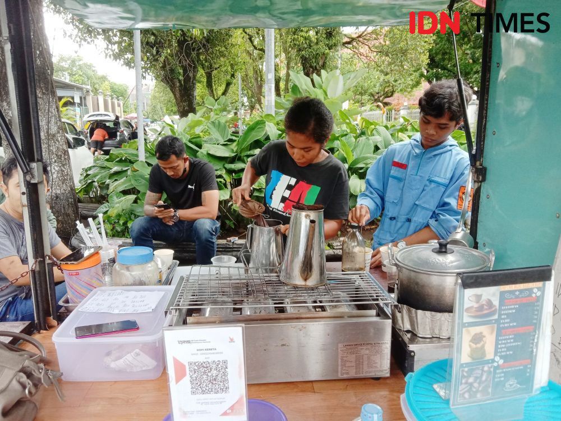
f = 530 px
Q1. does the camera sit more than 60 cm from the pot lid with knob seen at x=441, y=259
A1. Yes.

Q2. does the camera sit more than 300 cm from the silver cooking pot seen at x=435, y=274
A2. No.

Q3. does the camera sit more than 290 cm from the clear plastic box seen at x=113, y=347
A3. No.

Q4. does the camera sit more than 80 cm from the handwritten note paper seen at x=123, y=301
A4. Yes.

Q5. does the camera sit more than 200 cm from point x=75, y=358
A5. No.

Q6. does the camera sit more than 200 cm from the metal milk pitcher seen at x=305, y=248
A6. No.

